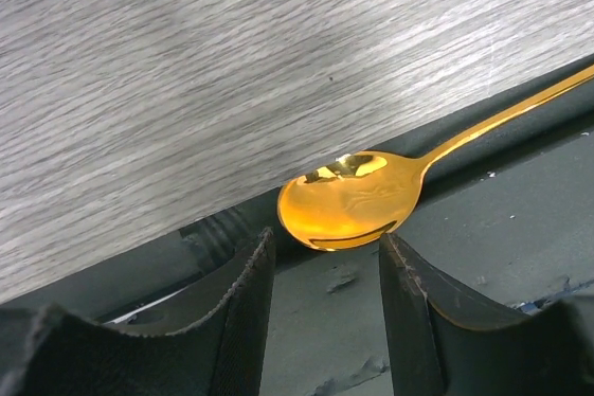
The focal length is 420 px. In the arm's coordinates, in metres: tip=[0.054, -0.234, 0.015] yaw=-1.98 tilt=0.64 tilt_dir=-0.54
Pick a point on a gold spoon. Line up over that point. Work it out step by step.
Gold spoon: at (356, 199)
Spot straight below the gripper: (329, 239)
Offset right in the image ≈ 0.009 m
Offset up in the image ≈ 0.015 m
Image right, in the arm's axes = (cos(yaw), sin(yaw)) = (cos(-1.98), sin(-1.98)) = (-0.398, -0.917)
Image up, in the arm's axes = (-sin(yaw), cos(yaw)) = (0.917, -0.398)
Move = offset right · image right + offset up · image up = 0.009 · (-0.398, -0.917) + 0.015 · (0.917, -0.398) = (0.010, -0.014) m
New position = tip + move = (0.054, -0.234) + (0.010, -0.014) = (0.064, -0.248) m
Length of the move = √(0.010² + (-0.014)²) = 0.017 m
Lined up to begin with (within 0.02 m)? 0.017 < 0.02, so yes
